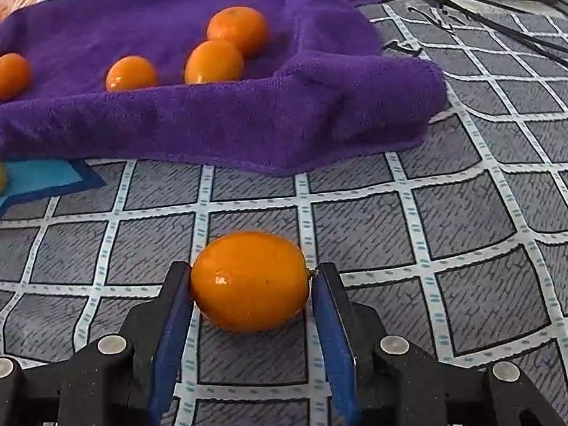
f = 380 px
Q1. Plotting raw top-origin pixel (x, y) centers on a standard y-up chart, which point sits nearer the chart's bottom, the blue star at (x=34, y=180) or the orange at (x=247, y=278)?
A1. the blue star

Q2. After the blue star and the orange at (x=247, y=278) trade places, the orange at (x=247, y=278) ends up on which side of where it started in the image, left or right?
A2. left

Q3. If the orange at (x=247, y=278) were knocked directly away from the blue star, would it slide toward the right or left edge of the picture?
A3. right

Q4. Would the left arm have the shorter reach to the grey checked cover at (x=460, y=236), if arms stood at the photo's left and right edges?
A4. no

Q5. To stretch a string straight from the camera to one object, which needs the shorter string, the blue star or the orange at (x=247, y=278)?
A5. the orange

